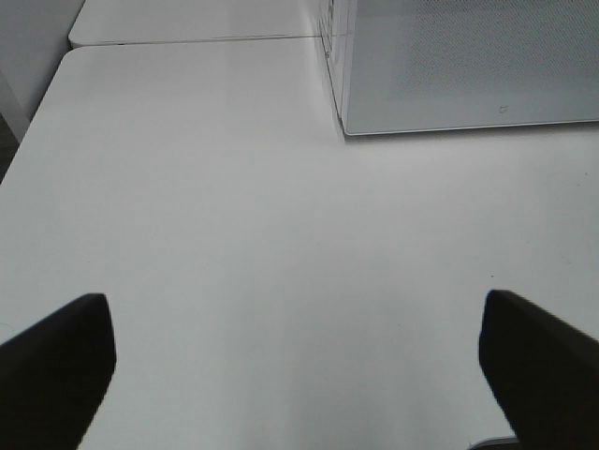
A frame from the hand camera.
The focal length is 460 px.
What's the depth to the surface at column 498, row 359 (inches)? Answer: 4.5
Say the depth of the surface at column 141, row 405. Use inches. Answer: 13.7
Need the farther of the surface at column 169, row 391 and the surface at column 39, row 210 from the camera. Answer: surface at column 39, row 210
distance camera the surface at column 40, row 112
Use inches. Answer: 23.1
